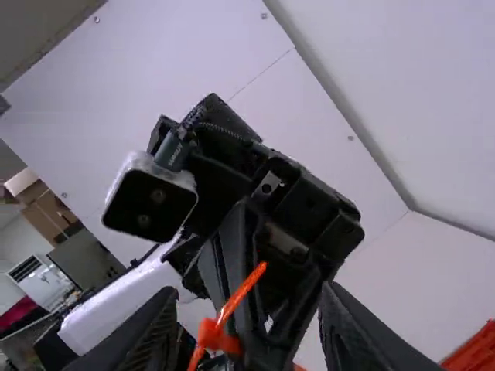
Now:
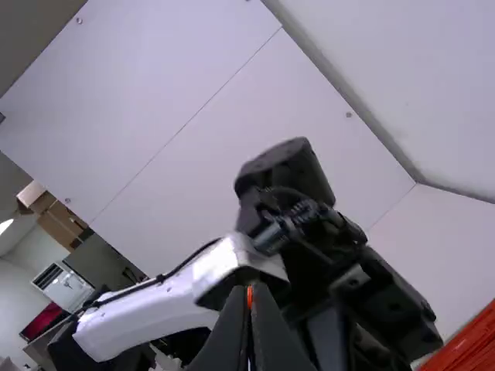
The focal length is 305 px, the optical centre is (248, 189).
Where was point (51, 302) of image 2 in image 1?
[25, 296]
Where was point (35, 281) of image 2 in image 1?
[10, 273]
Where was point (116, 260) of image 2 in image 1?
[102, 260]
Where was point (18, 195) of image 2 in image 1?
[5, 184]
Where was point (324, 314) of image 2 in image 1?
moved
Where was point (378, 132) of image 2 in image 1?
[377, 157]
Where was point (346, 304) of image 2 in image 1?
moved
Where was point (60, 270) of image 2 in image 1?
[39, 263]
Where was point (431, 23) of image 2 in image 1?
[440, 62]
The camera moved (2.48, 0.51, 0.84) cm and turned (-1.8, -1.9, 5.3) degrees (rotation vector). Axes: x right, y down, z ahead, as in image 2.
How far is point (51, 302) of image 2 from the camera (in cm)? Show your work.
In image 1: (25, 296)
Lens distortion: small
Without the rotation = (25, 296) rotated by (1.8, 1.9, -5.3) degrees = (52, 302)
Parallax in x = 52 - 51 = 1 px, too small to triangulate
Estimated depth ~ 501.5 cm
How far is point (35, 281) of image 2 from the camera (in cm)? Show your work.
In image 1: (10, 273)
Lens distortion: small
Without the rotation = (10, 273) rotated by (1.8, 1.9, -5.3) degrees = (36, 281)
Parallax in x = 36 - 35 = 1 px, too small to triangulate
Estimated depth ~ 497.1 cm
